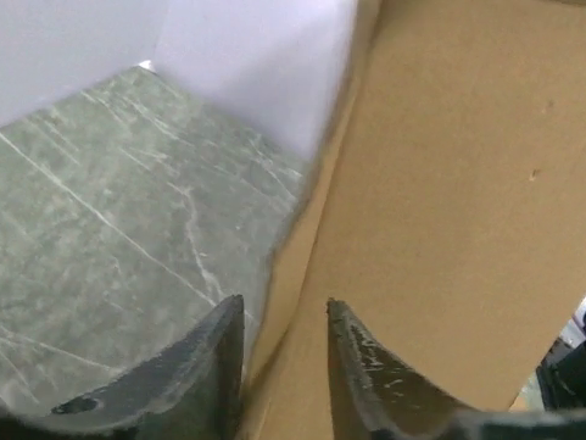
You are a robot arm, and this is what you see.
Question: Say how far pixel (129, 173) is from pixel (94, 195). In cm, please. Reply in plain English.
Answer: My estimate is 6.7 centimetres.

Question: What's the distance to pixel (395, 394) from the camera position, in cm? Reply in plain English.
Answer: I'd estimate 8.0 centimetres.

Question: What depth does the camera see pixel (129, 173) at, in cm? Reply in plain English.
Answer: Its depth is about 61.4 centimetres.

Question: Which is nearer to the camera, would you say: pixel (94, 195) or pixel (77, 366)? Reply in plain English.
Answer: Going with pixel (77, 366).

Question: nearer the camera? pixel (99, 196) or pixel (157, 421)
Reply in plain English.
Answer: The nearer one is pixel (157, 421).

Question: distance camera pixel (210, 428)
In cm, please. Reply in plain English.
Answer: Close to 8.5 centimetres.

